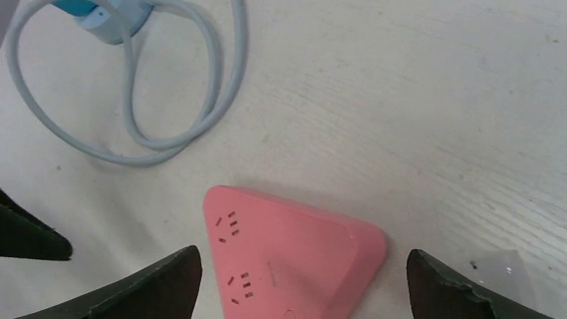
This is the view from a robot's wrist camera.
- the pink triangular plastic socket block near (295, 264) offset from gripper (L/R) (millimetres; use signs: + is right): -8
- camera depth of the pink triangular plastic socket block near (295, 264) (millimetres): 223
